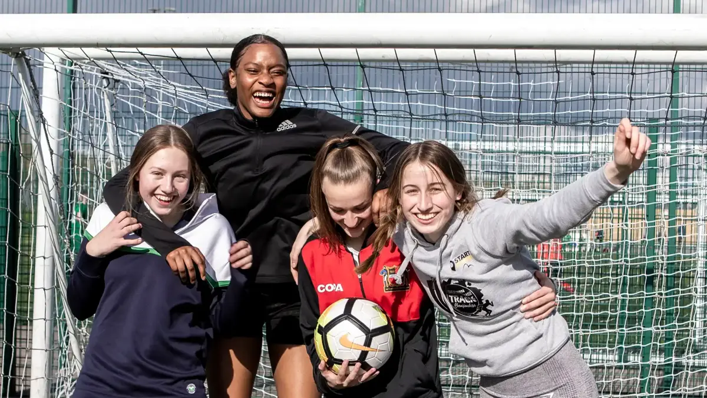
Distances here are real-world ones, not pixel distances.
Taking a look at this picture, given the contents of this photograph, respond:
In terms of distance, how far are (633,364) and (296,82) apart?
11.6 feet

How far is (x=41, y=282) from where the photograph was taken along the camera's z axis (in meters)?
3.71

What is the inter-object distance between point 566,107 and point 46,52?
12.8ft

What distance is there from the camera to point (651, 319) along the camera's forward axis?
5.64 metres

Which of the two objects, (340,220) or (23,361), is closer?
(340,220)

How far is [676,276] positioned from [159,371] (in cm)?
484

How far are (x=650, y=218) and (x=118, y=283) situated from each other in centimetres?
459

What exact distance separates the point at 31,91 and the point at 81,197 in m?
1.71

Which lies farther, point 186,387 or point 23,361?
point 23,361

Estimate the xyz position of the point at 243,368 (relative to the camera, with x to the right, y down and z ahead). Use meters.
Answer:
(-0.44, 0.67, 2.73)

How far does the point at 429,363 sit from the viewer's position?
2.33 m

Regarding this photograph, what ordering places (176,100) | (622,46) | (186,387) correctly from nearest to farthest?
(186,387), (622,46), (176,100)

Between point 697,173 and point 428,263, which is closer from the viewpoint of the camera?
point 428,263

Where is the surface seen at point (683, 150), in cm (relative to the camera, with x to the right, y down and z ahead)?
(219, -32, 456)

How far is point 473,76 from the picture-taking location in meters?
5.17

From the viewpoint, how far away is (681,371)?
5.74m

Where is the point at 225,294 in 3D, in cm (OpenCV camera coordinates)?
(-45, 34, 241)

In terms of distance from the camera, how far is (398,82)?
5.21 metres

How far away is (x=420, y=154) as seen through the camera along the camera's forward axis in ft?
7.57

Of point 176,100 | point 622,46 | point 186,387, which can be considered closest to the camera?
point 186,387

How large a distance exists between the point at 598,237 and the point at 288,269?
3.76 metres

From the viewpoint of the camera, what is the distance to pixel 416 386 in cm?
227

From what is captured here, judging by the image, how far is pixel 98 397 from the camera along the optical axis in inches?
86.4
